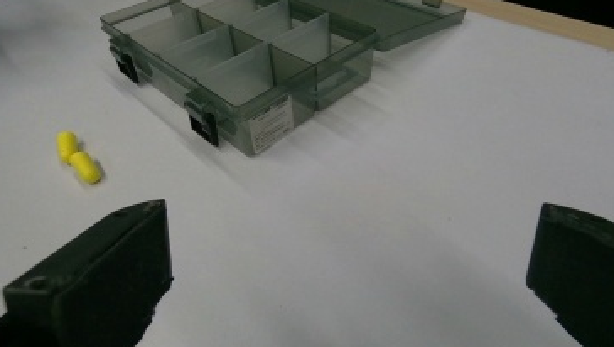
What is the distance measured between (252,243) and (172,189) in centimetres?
6.9

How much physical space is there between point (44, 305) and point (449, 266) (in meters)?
0.17

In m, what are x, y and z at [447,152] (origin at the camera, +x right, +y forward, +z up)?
(0.091, 0.237, 0.014)

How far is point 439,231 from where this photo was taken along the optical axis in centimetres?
19.6

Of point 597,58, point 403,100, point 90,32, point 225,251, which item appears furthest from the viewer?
point 90,32

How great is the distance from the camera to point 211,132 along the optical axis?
239mm

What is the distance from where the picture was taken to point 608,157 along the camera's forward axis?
22.5 cm

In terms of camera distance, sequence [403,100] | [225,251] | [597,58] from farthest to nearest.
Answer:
1. [597,58]
2. [403,100]
3. [225,251]

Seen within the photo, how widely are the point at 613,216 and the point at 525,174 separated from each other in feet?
0.16

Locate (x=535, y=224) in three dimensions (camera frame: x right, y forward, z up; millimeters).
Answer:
(124, 195, -28)

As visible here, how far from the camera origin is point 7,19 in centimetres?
43.2

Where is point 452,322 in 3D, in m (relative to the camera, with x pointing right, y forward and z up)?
(0.066, 0.163, -0.068)

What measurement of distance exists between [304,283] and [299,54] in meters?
0.18

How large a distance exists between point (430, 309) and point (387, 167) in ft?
0.30

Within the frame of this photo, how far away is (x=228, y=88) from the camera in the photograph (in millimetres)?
259

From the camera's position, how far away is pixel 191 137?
26.3 cm

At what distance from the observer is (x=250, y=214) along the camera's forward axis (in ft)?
0.70

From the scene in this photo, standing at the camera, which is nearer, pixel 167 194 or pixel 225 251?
pixel 225 251

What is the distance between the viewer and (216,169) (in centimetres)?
23.9

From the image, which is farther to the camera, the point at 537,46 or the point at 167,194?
the point at 537,46

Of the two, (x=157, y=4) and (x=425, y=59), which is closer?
(x=425, y=59)

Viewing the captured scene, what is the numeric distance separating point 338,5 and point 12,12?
390 millimetres

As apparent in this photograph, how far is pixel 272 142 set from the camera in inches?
9.84
